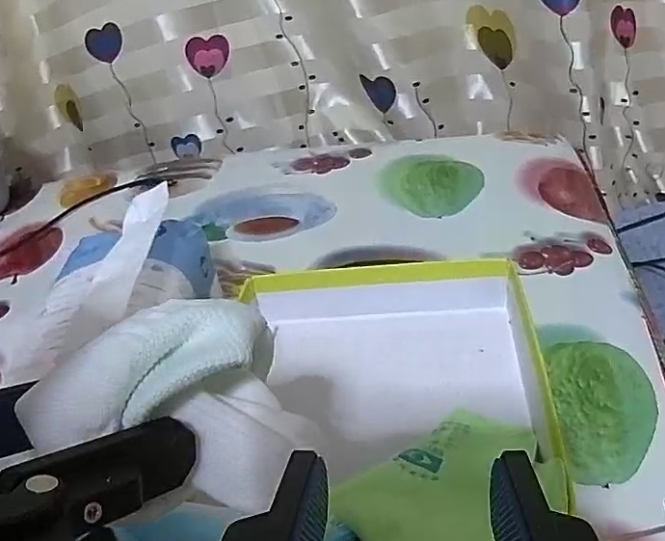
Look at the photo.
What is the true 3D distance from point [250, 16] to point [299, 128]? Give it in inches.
5.8 in.
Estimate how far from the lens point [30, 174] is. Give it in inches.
27.0 in.
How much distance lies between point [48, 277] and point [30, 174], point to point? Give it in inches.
12.3 in.
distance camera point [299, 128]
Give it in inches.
27.3 in.
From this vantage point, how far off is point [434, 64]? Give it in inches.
24.5 in.
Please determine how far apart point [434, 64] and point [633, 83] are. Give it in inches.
9.1 in.
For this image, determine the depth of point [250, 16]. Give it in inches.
24.5 in.
